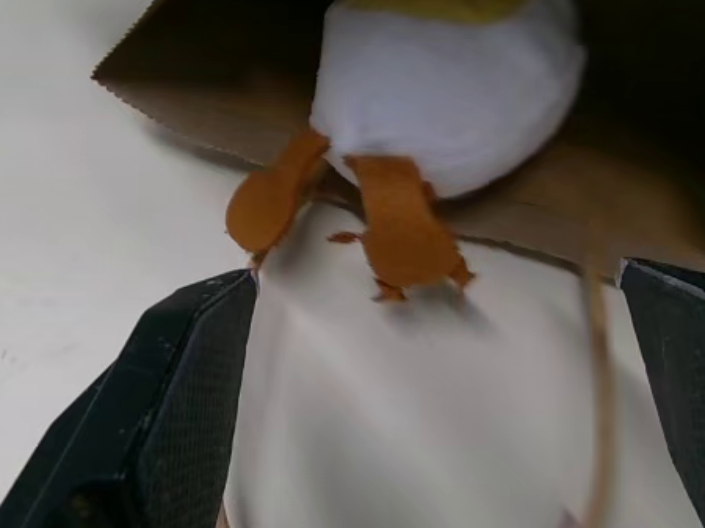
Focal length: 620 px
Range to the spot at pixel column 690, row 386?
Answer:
Close to 8.0 cm.
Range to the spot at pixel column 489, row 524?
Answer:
Close to 12.6 cm.
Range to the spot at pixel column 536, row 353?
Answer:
Close to 14.3 cm.
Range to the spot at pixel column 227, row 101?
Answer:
Close to 16.6 cm.
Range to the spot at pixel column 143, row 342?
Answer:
Close to 7.4 cm.
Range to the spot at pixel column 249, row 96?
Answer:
Close to 16.7 cm.
